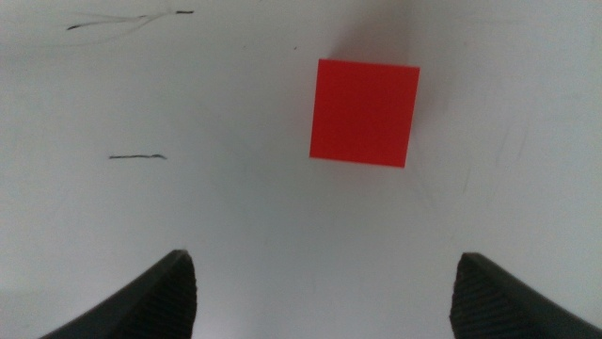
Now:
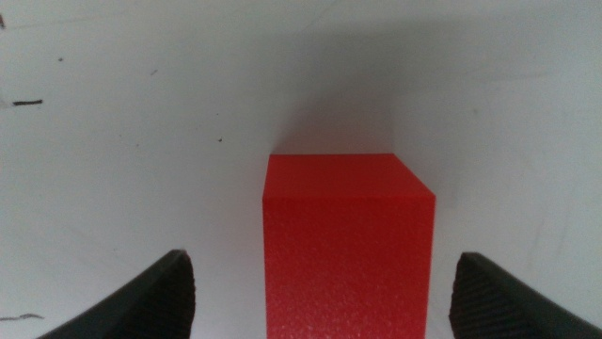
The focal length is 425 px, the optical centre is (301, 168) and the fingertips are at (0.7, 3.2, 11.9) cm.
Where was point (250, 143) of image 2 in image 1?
[314, 52]
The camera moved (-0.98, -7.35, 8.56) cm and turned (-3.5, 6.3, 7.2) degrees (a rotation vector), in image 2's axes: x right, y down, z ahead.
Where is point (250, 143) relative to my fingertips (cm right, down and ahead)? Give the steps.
In image 1: (314, 52)
Lens distortion: small
Corrected for the turn = (314, 52) rotated by (3.5, -6.3, -7.2) degrees = (250, 25)
Parallax in y = 25 - 143 = -118 px
Pixels from centre = 25 - 168 = -143 px
Depth = (focal length * move down - pixels from centre * move ahead) / parallax = (425 * (-7.35) - (-143) * 8.56) / (-118) = (-3123.75 - (-1224.08)) / (-118) = -1899.67 / (-118) = 16.1 cm
Right of the camera = (x - centre x) * depth / focal length = (250 - 301) * 16.1 / 425 = -1.9 cm
Down from the camera = (y - centre y) * depth / focal length = (143 - 168) * 16.1 / 425 = -0.9 cm
Offset = (right, down, depth) - fingertips = (-1.9, -0.9, 16.1) - (0.7, 3.2, 11.9) = (-2.6, -4.1, 4.2) cm
Between the fingers? no
